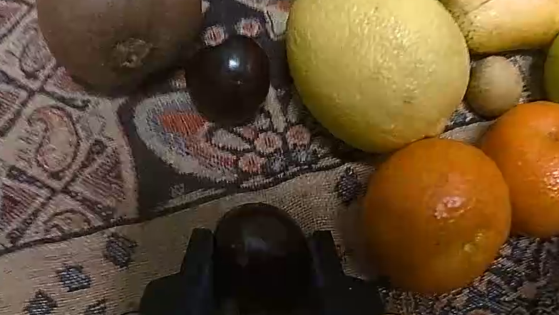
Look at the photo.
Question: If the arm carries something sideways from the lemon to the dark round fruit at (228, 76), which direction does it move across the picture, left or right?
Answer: Left

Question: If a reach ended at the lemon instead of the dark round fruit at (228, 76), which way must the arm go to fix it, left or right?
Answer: Left

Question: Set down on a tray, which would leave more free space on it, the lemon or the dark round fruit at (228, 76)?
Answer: The dark round fruit

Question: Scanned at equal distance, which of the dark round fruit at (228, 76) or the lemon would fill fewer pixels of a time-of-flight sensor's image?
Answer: The dark round fruit

